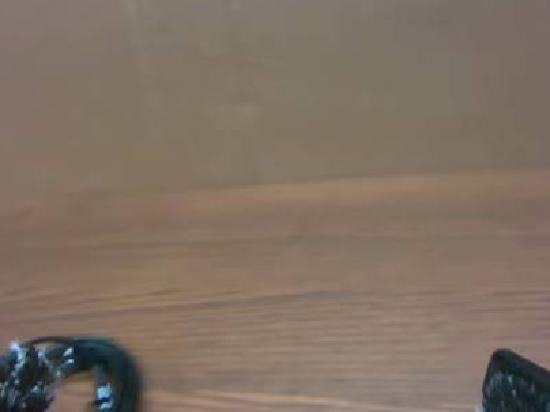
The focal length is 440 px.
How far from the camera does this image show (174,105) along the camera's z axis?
0.64 metres

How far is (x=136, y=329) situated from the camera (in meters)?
0.41

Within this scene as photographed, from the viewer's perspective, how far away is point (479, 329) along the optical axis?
0.34 metres

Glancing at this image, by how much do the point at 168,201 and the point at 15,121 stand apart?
11.50 inches

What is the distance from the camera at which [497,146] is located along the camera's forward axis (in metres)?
0.58

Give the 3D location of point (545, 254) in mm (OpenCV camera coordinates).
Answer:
(252, 46, 412)

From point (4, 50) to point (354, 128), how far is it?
1.739 feet

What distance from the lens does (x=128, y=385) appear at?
32.3 centimetres

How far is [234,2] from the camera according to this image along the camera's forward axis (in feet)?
1.84

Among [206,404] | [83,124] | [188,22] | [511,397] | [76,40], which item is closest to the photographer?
[511,397]

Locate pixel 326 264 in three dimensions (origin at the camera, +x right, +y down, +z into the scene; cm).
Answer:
(5.2, 6.0, 45.1)

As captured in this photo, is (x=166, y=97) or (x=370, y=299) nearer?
(x=370, y=299)

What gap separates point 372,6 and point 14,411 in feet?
1.83

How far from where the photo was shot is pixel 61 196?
2.447 ft

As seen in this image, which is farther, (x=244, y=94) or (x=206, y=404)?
(x=244, y=94)

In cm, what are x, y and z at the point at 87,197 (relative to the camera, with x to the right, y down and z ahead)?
(-30.8, -1.3, 72.1)

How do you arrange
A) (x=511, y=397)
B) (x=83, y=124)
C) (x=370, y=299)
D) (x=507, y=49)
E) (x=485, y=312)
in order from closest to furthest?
(x=511, y=397)
(x=485, y=312)
(x=370, y=299)
(x=507, y=49)
(x=83, y=124)

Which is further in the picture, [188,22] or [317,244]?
[188,22]

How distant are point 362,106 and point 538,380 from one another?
1.776 ft

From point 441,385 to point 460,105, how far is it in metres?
0.38

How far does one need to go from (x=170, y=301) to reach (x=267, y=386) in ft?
0.51

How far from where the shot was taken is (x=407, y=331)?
1.156 ft

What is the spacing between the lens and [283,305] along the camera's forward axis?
0.40m
